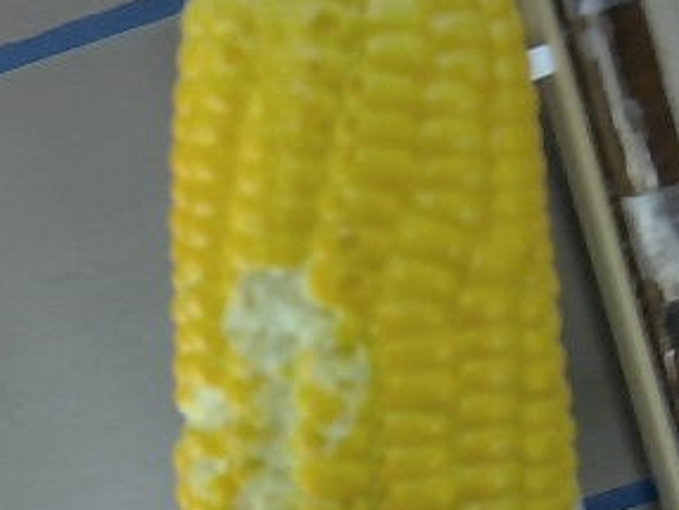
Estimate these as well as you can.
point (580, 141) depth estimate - 10.9 inches
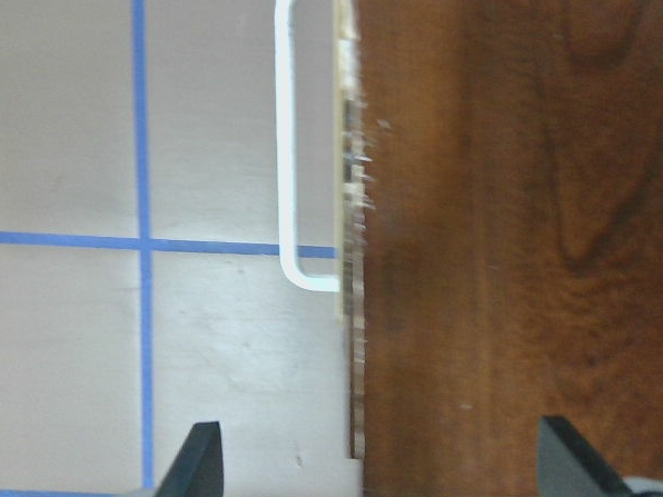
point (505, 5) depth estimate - 8.5 inches
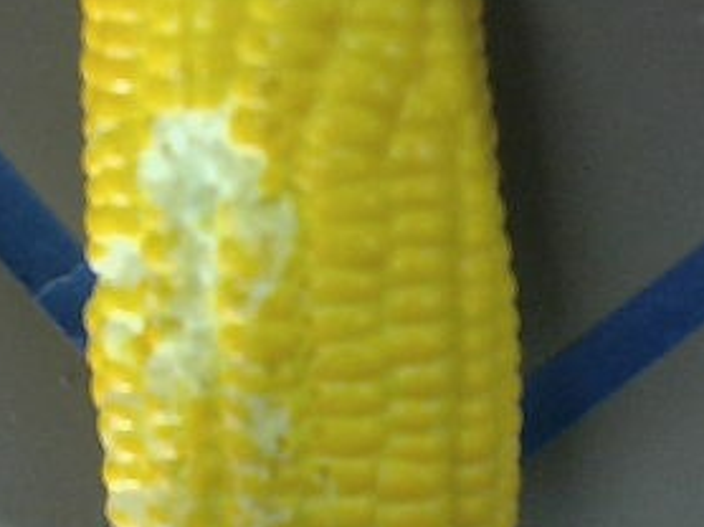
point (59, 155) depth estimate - 6.2 inches
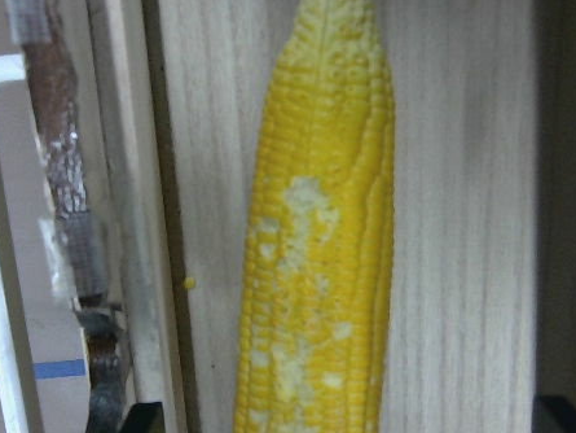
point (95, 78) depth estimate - 6.1 inches
